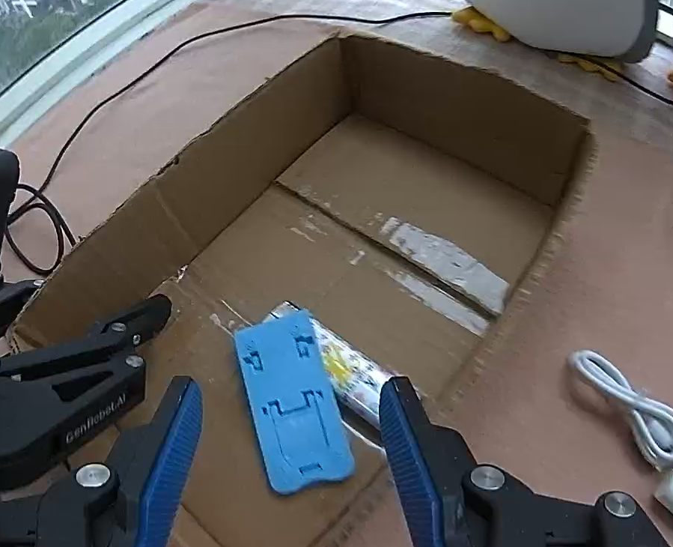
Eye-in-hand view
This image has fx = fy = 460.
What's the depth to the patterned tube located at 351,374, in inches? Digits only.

7.8

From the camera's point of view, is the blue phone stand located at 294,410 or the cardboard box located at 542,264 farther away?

blue phone stand

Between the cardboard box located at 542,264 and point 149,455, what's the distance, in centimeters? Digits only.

14.3

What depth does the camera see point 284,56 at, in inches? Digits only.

14.1

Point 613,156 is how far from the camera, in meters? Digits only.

0.263

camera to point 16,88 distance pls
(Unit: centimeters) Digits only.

38.0

